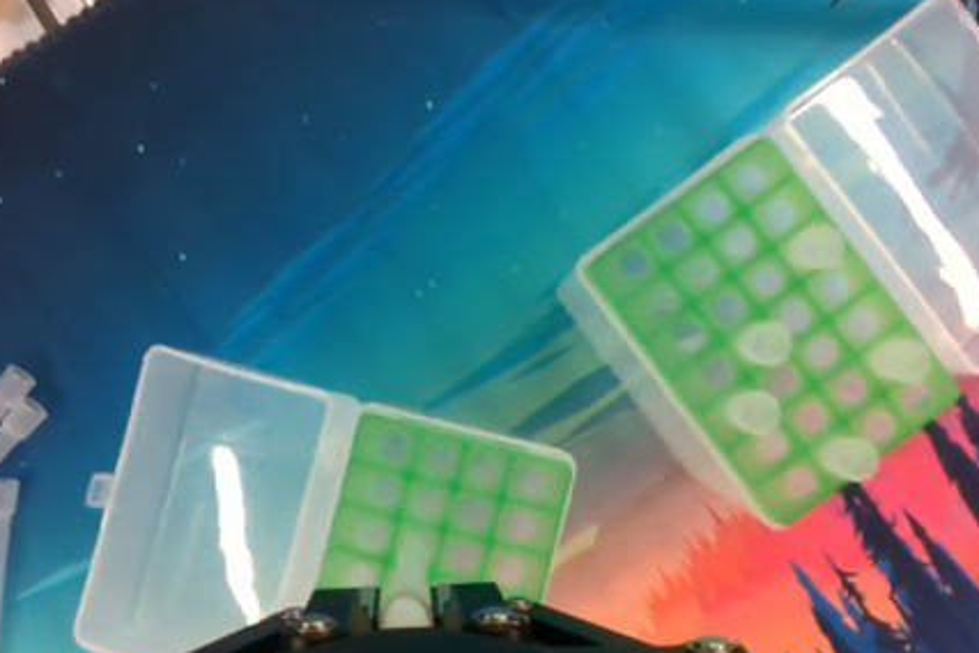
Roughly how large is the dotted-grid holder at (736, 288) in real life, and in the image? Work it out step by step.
Real size ≈ 12.3 cm
Edge pixels: (669, 198), (873, 470)
Apparent size = √((873 - 669)² + (470 - 198)²) = 340 px
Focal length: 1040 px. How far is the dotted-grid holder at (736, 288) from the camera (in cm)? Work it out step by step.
Depth = focal length × real size / apparent size = 1040 × 12.3 / 340 = 37.6 cm
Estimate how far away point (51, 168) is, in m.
0.530
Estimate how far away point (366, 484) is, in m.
0.390
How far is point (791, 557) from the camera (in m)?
0.516
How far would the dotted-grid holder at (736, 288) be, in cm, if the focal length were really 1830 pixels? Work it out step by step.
Depth = focal length × real size / apparent size = 1830 × 12.3 / 340 = 66.2 cm
